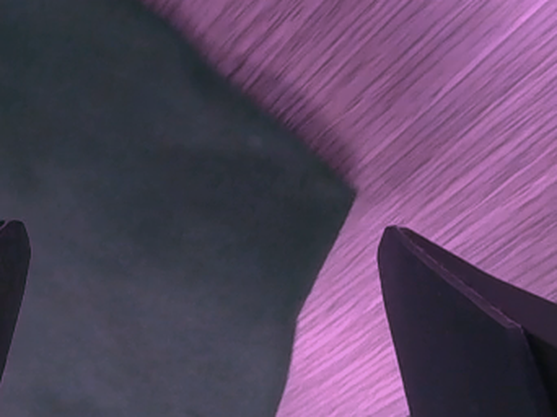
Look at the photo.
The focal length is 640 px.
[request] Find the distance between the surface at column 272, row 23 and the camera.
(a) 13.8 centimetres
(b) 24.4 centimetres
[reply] a
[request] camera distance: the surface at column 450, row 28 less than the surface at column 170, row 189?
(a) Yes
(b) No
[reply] a
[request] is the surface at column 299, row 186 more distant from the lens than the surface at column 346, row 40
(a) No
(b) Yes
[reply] b
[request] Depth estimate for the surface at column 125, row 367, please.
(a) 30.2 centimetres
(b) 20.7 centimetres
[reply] b
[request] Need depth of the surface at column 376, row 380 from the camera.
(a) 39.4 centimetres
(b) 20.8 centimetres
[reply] b
